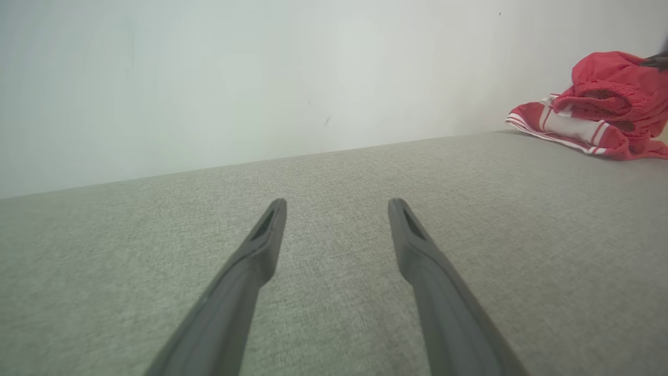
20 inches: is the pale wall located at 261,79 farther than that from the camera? nope
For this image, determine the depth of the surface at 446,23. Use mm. Somewhere near 491 millimetres.
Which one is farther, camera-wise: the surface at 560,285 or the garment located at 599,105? Looks like the garment located at 599,105.
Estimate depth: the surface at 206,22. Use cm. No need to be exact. About 36 centimetres.
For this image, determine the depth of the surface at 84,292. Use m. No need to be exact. 0.12 metres.
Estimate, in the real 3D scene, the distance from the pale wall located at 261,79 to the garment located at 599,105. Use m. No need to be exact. Close to 0.51 metres.
